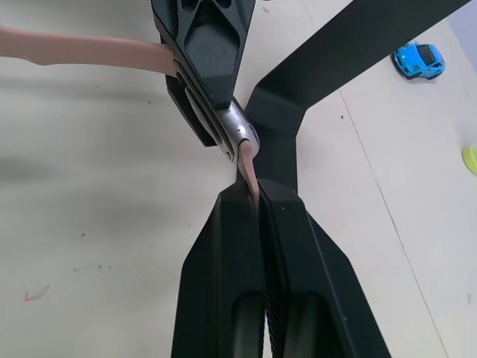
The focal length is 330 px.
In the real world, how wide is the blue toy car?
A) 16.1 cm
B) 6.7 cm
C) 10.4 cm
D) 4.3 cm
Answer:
D)
